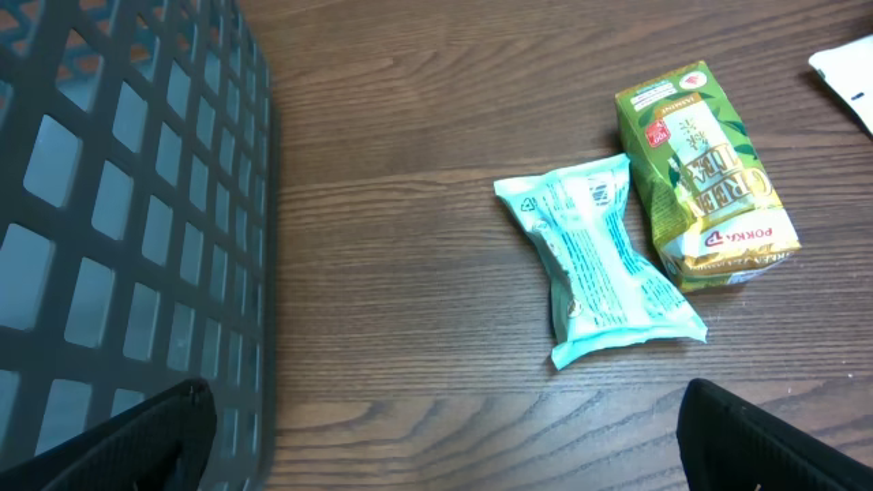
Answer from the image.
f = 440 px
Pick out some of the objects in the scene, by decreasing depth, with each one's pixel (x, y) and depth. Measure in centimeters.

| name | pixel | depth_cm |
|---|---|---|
| white plastic packet | [604, 293] | 24.2 |
| green tea carton | [714, 209] | 23.4 |
| gray plastic basket | [139, 141] | 16.7 |

